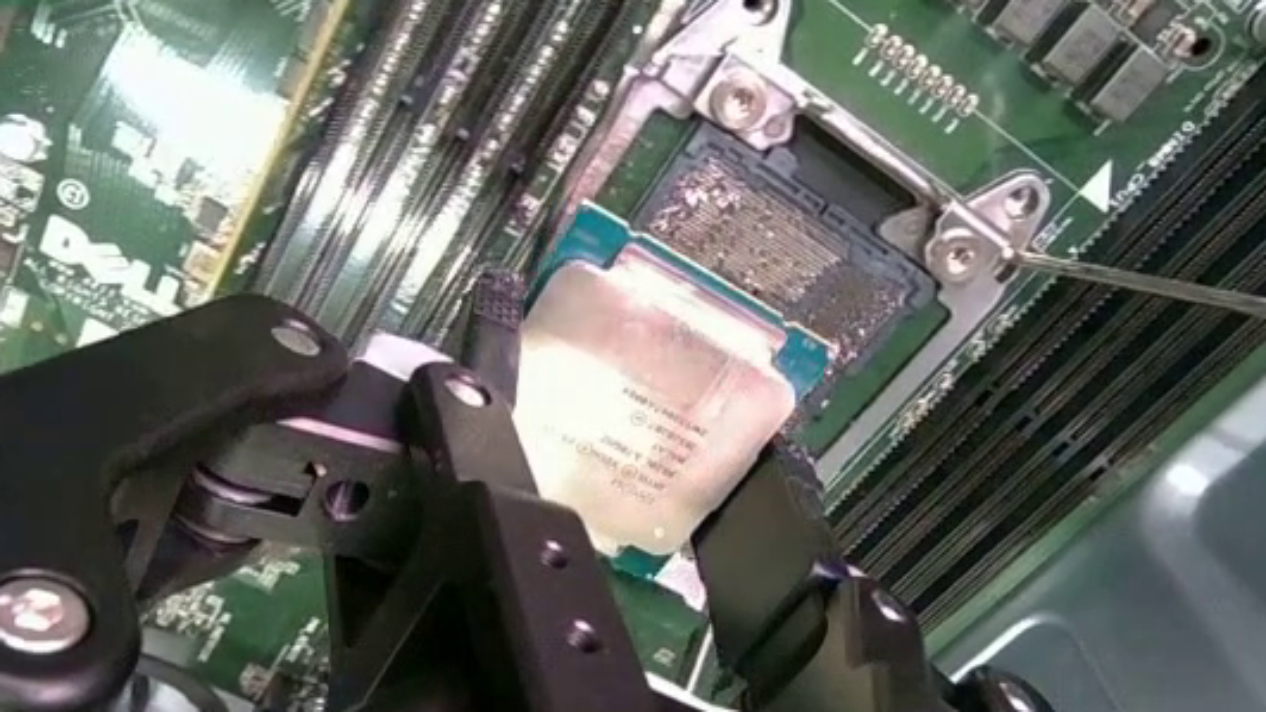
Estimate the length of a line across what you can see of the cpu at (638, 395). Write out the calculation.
True span: about 4.2 cm
Opposite edges: (527, 320), (747, 470)
Apparent span = sqrt((747 - 527)^2 + (470 - 320)^2) = 266 px
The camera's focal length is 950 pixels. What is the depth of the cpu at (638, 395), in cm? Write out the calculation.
Distance = focal length * true span / apparent span = 950 * 4.2 / 266 = 15.0 cm
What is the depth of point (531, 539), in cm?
8.6
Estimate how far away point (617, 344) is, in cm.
13.9
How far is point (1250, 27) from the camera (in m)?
0.14
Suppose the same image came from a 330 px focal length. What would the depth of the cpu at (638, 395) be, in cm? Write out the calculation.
Distance = focal length * true span / apparent span = 330 * 4.2 / 266 = 5.2 cm
